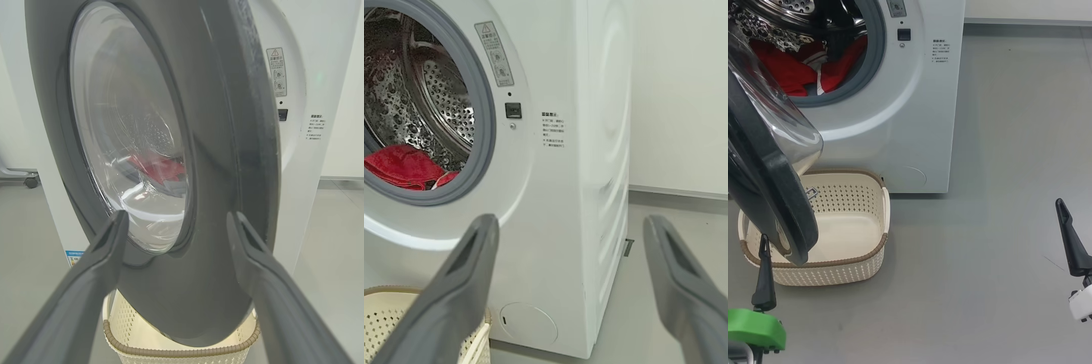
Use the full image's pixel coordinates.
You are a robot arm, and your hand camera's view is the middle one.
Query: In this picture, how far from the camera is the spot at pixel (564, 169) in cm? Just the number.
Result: 48.4
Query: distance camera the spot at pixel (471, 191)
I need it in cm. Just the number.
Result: 57.2
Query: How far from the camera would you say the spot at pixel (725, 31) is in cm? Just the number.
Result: 87.2
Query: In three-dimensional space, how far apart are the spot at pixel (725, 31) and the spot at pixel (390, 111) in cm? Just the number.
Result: 74.9
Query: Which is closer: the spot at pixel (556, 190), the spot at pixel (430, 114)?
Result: spot at pixel (556, 190)
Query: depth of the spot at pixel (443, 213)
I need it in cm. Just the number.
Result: 60.6
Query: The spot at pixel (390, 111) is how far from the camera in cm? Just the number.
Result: 68.9
